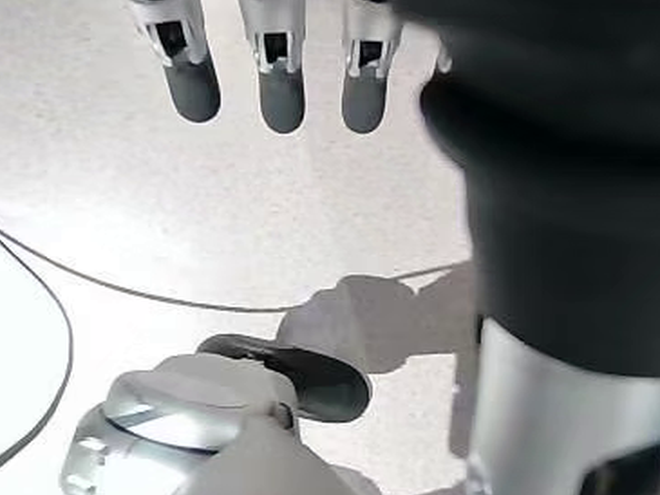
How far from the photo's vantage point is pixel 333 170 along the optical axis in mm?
685

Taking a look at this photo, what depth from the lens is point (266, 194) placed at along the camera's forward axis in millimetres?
672

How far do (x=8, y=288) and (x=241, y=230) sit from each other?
0.27 m

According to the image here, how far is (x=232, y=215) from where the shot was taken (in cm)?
66.4

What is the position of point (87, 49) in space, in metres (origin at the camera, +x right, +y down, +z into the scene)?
(-0.283, -0.229, 0.651)

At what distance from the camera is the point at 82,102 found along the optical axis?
647 millimetres

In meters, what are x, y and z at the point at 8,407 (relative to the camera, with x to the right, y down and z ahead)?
(-0.362, 0.180, 0.608)

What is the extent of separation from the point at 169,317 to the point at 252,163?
8.23 inches

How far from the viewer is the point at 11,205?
63.1 cm

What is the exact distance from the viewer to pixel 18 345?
0.62 meters

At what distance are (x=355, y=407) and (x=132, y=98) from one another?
1.470 ft

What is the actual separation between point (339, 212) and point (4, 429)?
45.5cm

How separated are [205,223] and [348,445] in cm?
31.8

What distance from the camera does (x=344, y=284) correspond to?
2.209ft

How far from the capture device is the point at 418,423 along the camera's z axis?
662 millimetres

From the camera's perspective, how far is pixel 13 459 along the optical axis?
0.60m

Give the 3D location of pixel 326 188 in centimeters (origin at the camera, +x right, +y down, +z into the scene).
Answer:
(-0.6, -7.2, 68.2)

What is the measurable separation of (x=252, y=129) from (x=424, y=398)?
38.7cm
